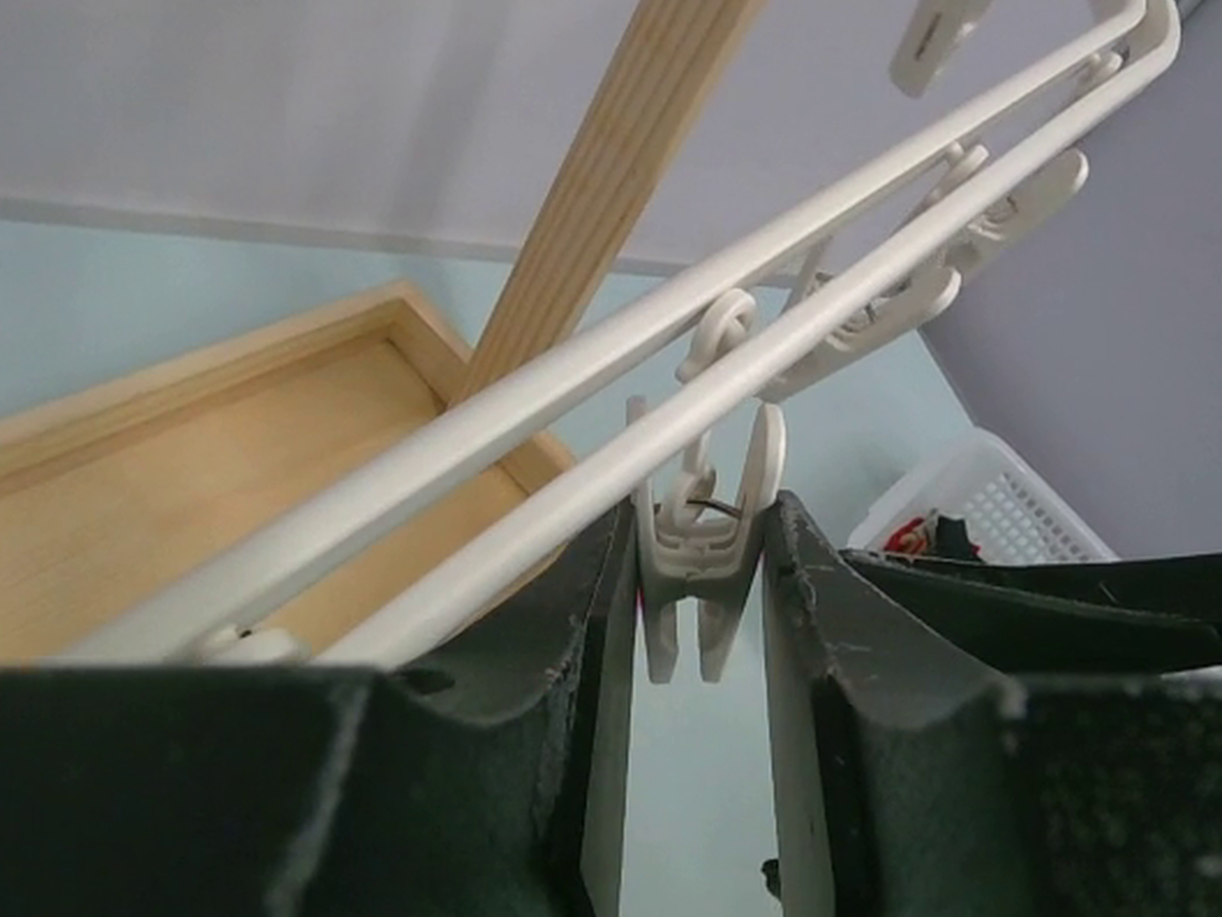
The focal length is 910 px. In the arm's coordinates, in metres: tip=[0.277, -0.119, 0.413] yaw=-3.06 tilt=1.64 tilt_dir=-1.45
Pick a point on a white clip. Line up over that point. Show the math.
White clip: pixel (691, 557)
Where the gripper would land: (695, 518)
Error right in the image ≈ 0.002 m
Error up in the image ≈ -0.006 m
Image right, in the arm's axes = (cos(yaw), sin(yaw)) = (cos(-3.06), sin(-3.06)) = (-0.997, -0.082)
Image up, in the arm's axes = (-sin(yaw), cos(yaw)) = (0.082, -0.997)
Move = error right × image right + error up × image up = 0.002 × (-0.997, -0.082) + (-0.006) × (0.082, -0.997) = (-0.002, 0.006) m
Goal = tip + move = (0.277, -0.119) + (-0.002, 0.006) = (0.275, -0.113) m
Distance to move = √((-0.002)² + 0.006²) = 0.006 m
Lined up before moving (within 0.02 m)? 0.006 < 0.02, so yes
